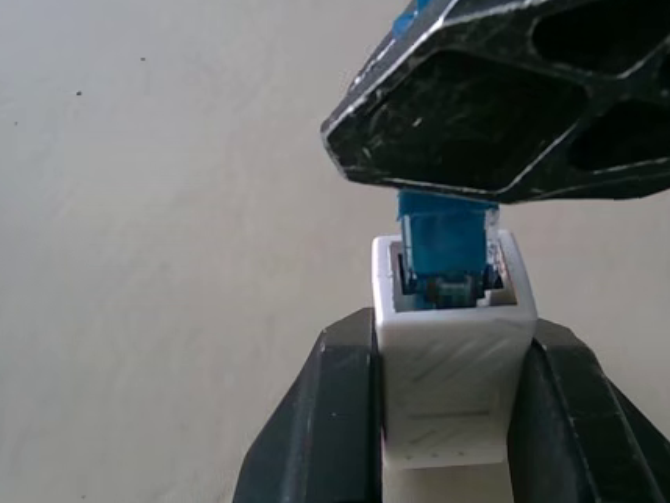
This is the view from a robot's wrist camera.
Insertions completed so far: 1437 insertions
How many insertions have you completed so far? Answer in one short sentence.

I have completed 1437 insertions so far.

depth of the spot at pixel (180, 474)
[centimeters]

Roughly 9.9 centimetres.

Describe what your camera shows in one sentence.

Dark gripper jaws hold a white block-like part with an open end, while a scuffed black piece with blue material meets the opening against a plain pale background.

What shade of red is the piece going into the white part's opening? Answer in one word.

Blue

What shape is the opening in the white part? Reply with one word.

Square

